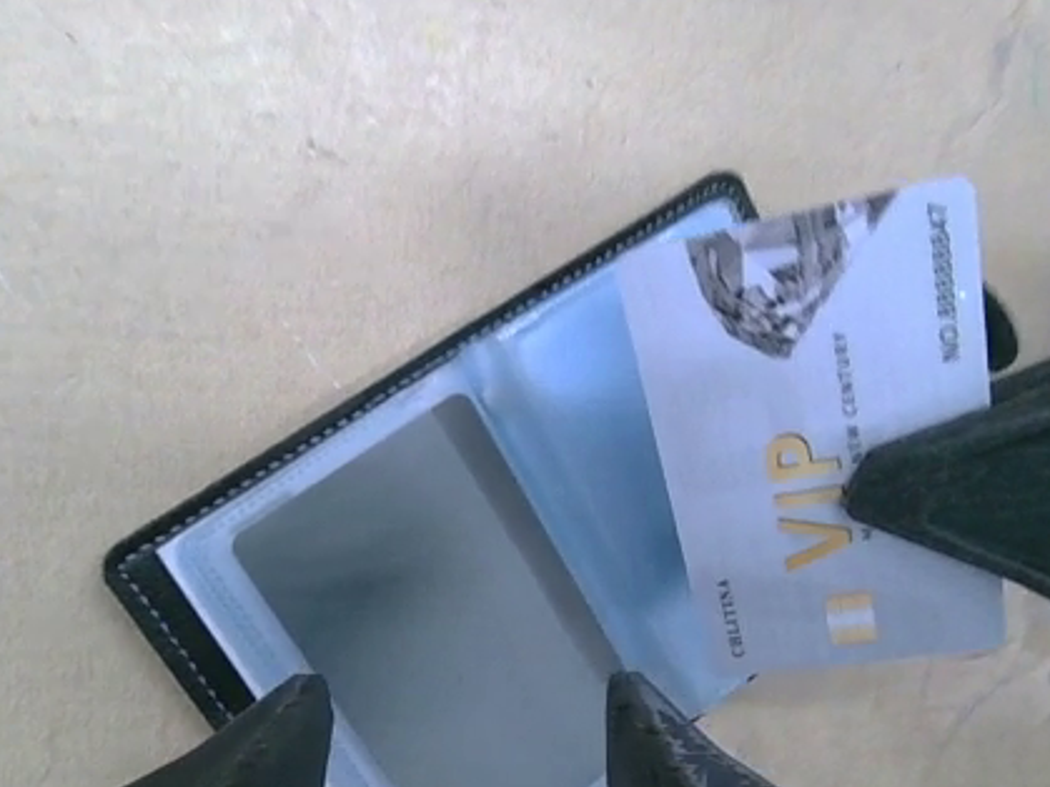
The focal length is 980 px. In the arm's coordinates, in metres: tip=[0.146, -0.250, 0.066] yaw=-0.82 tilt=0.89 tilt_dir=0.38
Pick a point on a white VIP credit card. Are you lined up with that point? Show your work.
White VIP credit card: at (810, 337)
Spot straight below the gripper: (382, 656)
Gap right in the picture ~ 0.052 m
Gap up in the picture ~ 0.056 m
Picture right, in the arm's axes = (cos(yaw), sin(yaw)) = (cos(-0.82), sin(-0.82)) = (0.682, -0.731)
Picture up, in the arm's axes = (-sin(yaw), cos(yaw)) = (0.731, 0.682)
Move = gap right * picture right + gap up * picture up = 0.052 * (0.682, -0.731) + 0.056 * (0.731, 0.682) = (0.076, 0.000) m
Target = tip + move = (0.146, -0.250) + (0.076, 0.000) = (0.222, -0.250) m
Distance to move = sqrt(0.076**2 + 0.000**2) = 0.076 m
Lined up (within 0.02 m)? 0.076 >= 0.02, so no
